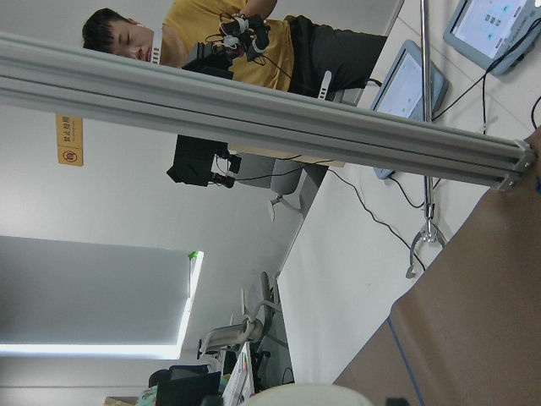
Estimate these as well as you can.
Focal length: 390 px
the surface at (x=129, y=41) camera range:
1.34 m
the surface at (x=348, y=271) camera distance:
1.19 m
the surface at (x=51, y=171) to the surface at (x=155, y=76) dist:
2.65 m
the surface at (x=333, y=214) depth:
1.34 m
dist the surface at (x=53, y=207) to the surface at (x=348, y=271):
2.47 m
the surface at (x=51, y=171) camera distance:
2.64 m
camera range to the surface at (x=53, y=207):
2.84 m
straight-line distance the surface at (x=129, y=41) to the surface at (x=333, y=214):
0.92 m
